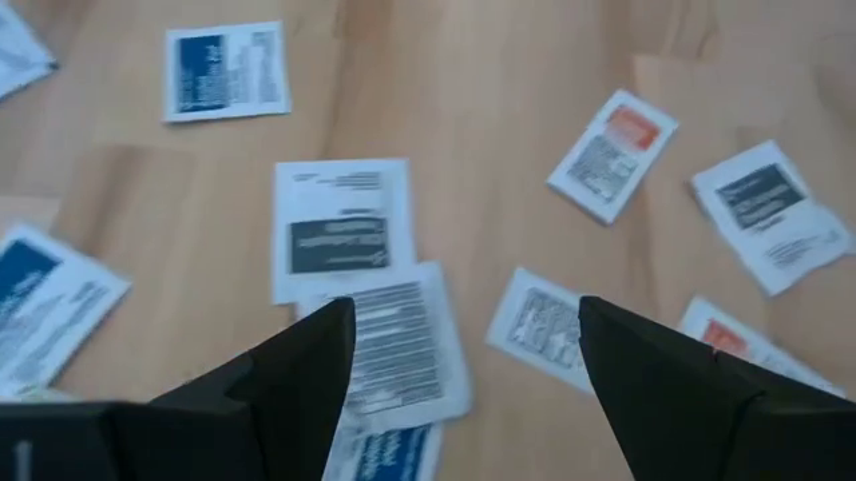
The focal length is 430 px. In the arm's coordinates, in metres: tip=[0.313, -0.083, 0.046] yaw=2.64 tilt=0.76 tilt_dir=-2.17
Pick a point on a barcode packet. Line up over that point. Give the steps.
Barcode packet: at (598, 174)
Spot straight below the gripper: (448, 351)
Gap right in the picture ≈ 0.064 m
Gap up in the picture ≈ 0.074 m
Picture right, in the arm's axes = (cos(yaw), sin(yaw)) = (cos(2.64), sin(2.64)) = (-0.877, 0.481)
Picture up, in the arm's axes = (-sin(yaw), cos(yaw)) = (-0.481, -0.877)
Move = gap right × picture right + gap up × picture up = 0.064 × (-0.877, 0.481) + 0.074 × (-0.481, -0.877) = (-0.092, -0.034) m
New position = tip + move = (0.313, -0.083) + (-0.092, -0.034) = (0.221, -0.117) m
Distance to move = √((-0.092)² + (-0.034)²) = 0.098 m
Lined up before the move (within 0.02 m)? 0.098 ≥ 0.02, so no
